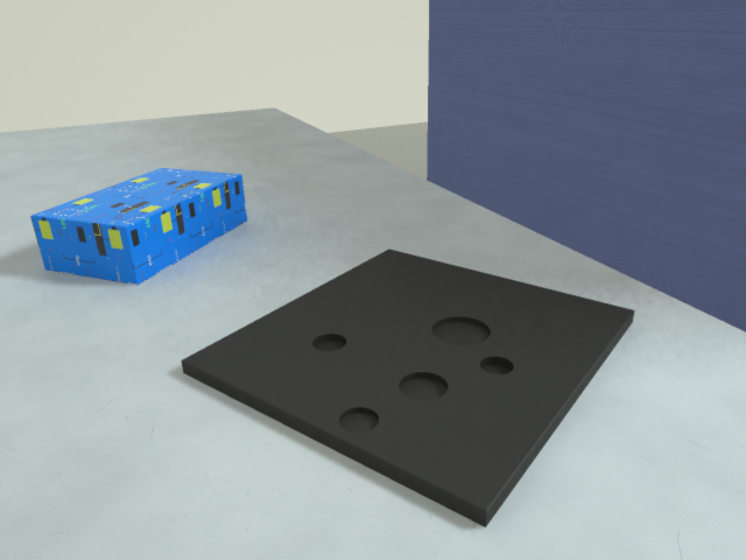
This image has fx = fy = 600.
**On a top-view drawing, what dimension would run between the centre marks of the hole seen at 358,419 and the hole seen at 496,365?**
about 7.9 cm

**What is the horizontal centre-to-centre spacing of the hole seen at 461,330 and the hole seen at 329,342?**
about 7.3 cm

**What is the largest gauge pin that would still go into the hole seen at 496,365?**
about 1.7 cm

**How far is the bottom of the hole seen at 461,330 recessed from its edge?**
about 0.4 cm

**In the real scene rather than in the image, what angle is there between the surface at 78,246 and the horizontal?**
about 90 deg

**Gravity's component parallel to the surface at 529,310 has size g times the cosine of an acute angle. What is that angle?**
about 90 deg

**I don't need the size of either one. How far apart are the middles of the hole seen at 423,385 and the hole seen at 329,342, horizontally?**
about 6.3 cm

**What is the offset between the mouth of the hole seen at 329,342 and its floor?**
about 0.5 cm

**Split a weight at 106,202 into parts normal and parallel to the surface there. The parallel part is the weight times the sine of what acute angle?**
about 0 deg

